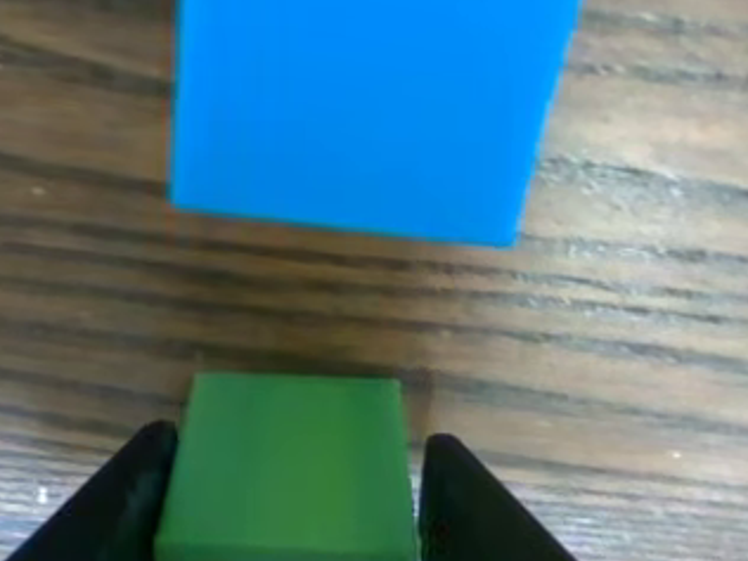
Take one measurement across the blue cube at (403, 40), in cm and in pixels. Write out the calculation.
True span ≈ 2.8 cm
Edges: (180, 13), (563, 60)
Apparent span = √((563 − 180)² + (60 − 13)²) = 386 px
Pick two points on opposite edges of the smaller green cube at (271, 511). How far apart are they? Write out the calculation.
True span ≈ 2.6 cm
Edges: (164, 511), (410, 511)
Apparent span = 410 − 164 = 246 px
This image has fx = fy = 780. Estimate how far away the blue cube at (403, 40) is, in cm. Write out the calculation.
Distance = focal length × true span ÷ apparent span = 780 × 2.8 ÷ 386 = 5.7 cm
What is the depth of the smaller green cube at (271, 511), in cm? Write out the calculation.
Distance = focal length × true span ÷ apparent span = 780 × 2.6 ÷ 246 = 8.2 cm
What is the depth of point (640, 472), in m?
0.10
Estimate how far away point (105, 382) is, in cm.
10.0
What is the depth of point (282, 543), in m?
0.08
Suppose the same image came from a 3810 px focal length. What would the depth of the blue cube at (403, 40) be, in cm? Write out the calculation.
Distance = focal length × true span ÷ apparent span = 3810 × 2.8 ÷ 386 = 27.6 cm
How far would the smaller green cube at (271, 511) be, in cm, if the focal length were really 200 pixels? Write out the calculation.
Distance = focal length × true span ÷ apparent span = 200 × 2.6 ÷ 246 = 2.1 cm
